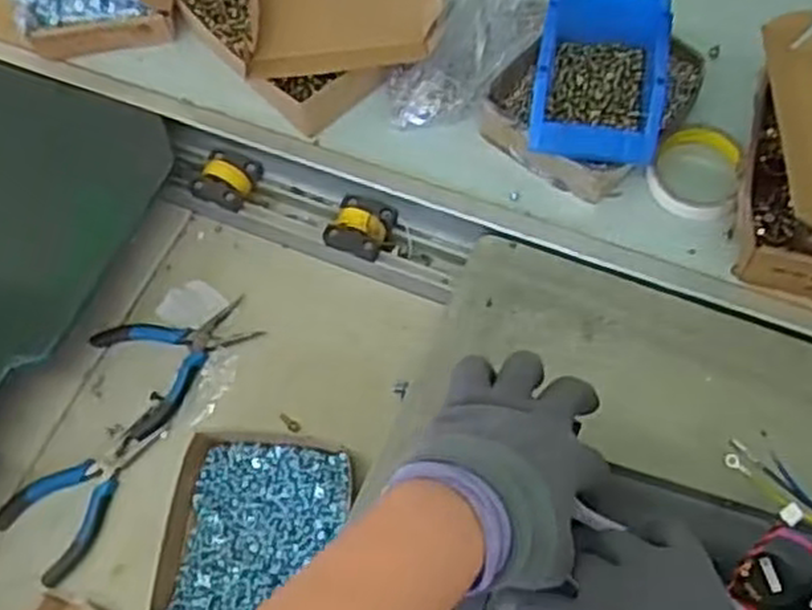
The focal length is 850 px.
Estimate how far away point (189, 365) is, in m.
0.785
